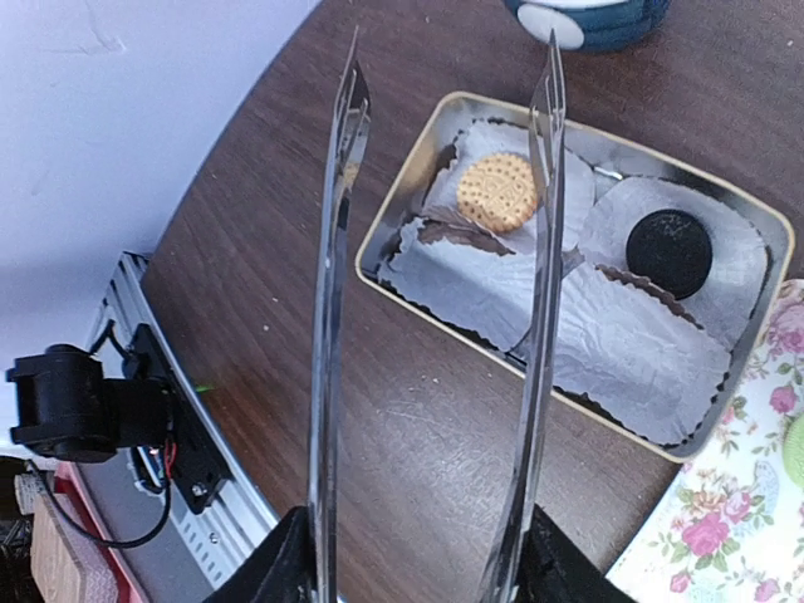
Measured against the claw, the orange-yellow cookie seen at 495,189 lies right.
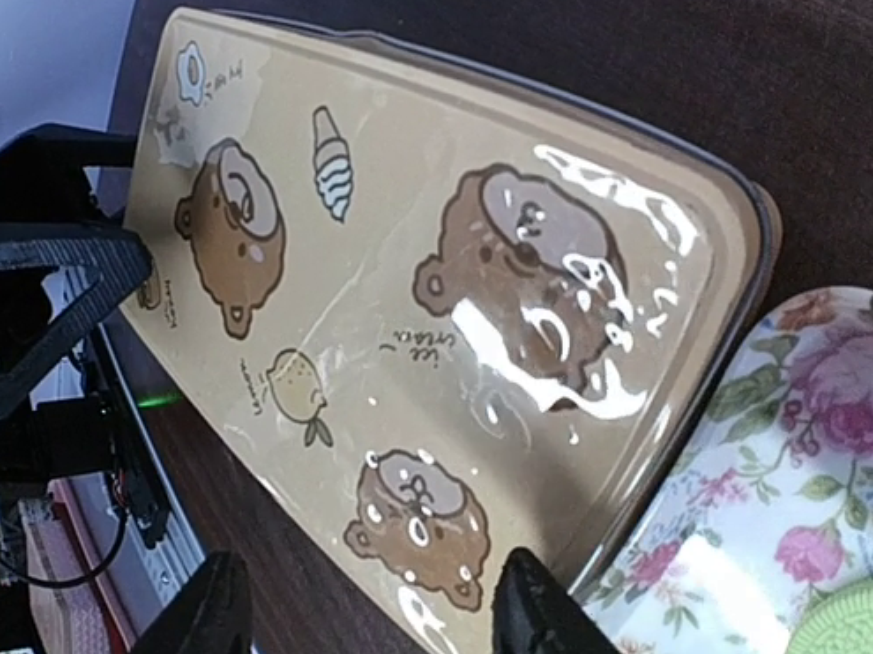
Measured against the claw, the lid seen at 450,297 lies right.
